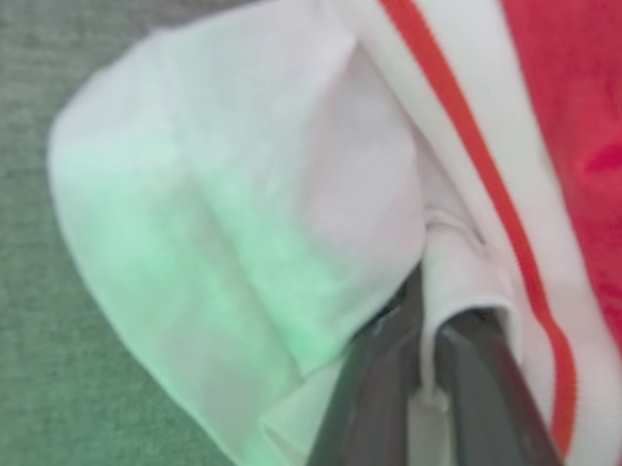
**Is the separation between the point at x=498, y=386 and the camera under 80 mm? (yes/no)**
yes

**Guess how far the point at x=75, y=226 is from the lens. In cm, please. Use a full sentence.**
In camera coordinates, the point at x=75, y=226 has a depth of 7.7 cm.

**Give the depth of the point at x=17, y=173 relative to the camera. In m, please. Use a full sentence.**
The z-distance from the camera to the point at x=17, y=173 is 0.075 m.

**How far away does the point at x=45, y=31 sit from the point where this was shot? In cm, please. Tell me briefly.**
The point at x=45, y=31 is at a depth of 6.7 cm.

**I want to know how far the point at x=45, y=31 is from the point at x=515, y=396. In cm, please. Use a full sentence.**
The vector from the point at x=45, y=31 to the point at x=515, y=396 has a length of 7.4 cm.

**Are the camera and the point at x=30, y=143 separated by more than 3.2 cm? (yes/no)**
yes

